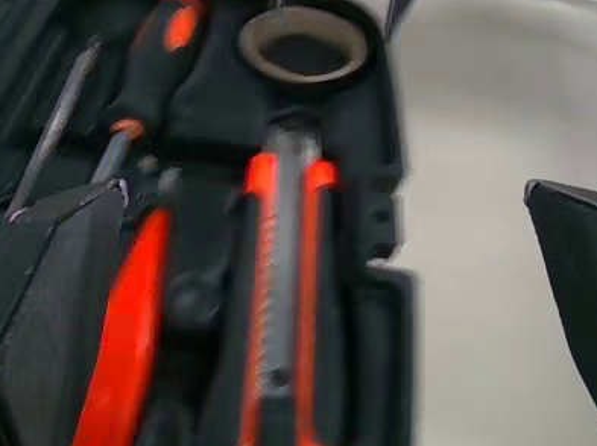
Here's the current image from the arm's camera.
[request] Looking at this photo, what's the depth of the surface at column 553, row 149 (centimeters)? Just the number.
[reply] 24.9
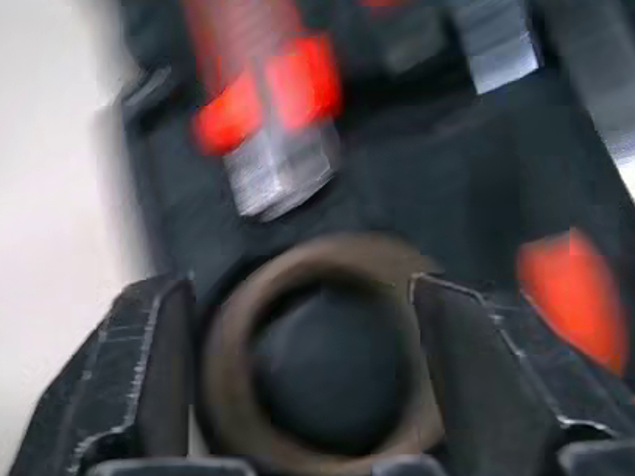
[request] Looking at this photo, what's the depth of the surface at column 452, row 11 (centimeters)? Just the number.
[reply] 16.8
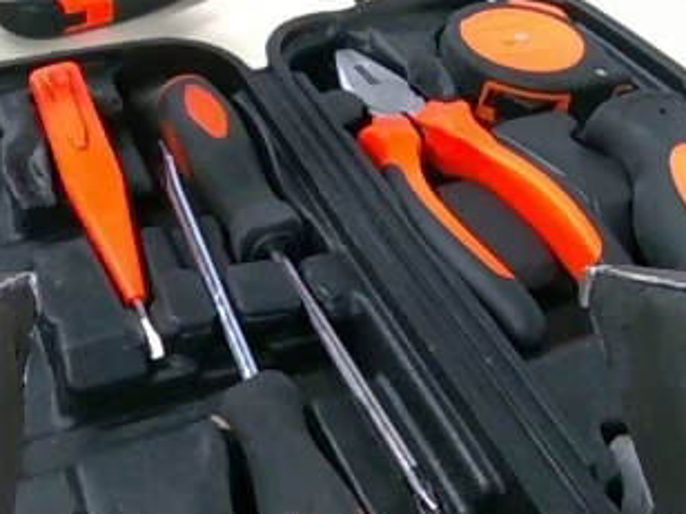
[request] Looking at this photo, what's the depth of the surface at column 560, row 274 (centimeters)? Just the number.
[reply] 26.7
